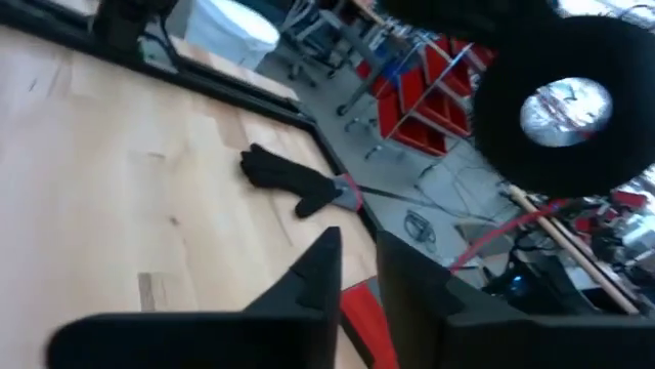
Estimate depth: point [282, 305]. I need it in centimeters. ~5.9 centimeters
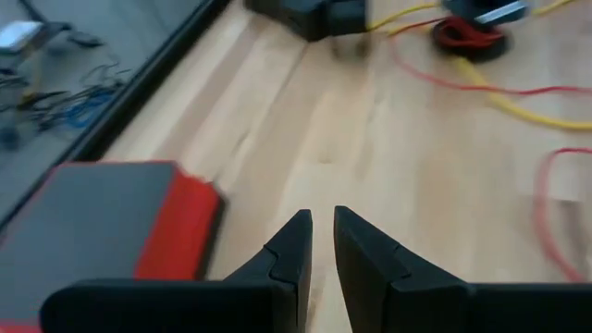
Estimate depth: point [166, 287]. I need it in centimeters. ~3.4 centimeters
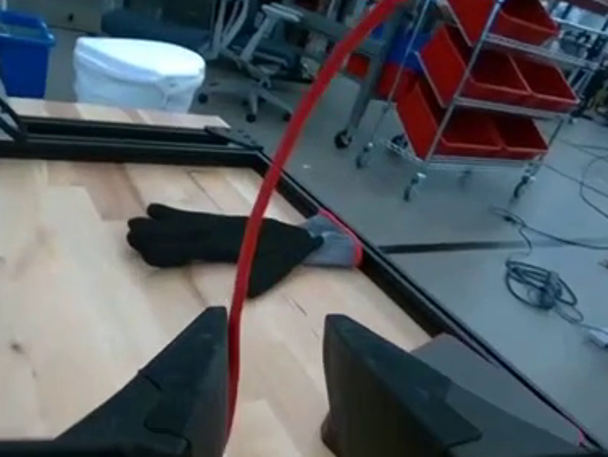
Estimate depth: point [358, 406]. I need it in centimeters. ~8.4 centimeters
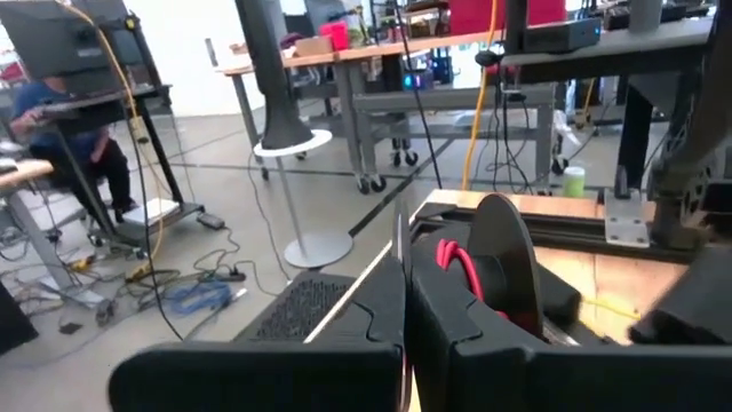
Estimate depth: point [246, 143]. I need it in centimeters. ~440.7 centimeters
